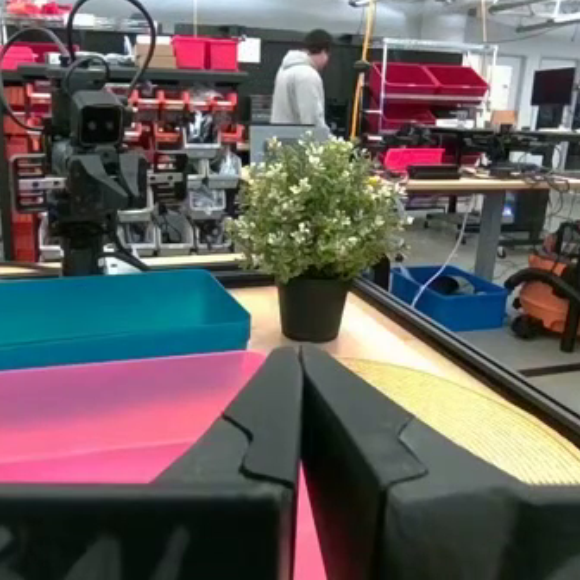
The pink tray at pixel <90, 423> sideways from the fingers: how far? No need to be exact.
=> 0.12m left
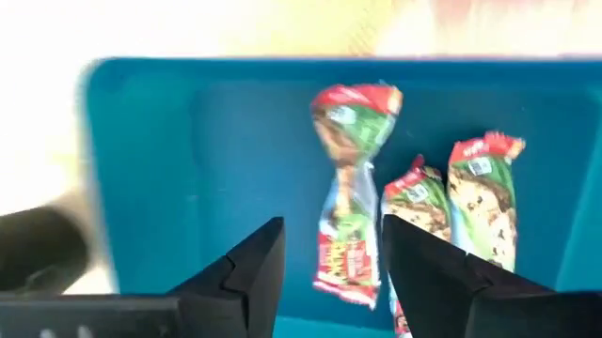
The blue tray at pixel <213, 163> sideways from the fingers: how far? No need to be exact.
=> 0.06m left
